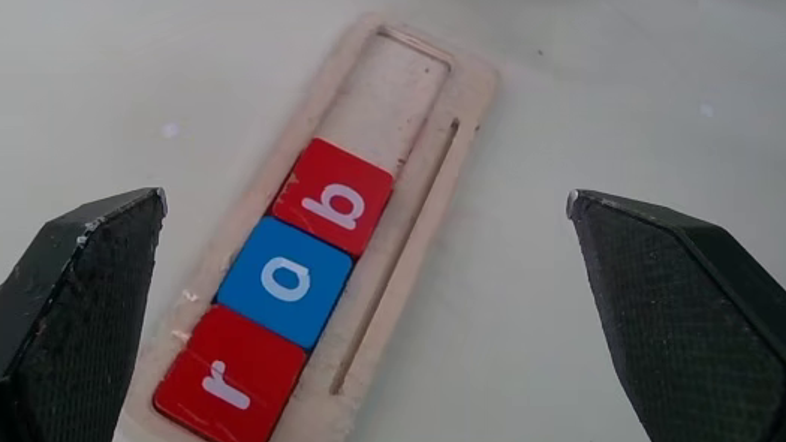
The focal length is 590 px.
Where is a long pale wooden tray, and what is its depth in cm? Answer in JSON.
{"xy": [397, 129], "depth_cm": 20.8}
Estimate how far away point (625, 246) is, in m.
0.085
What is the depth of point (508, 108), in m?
0.221
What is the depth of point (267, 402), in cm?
15.8
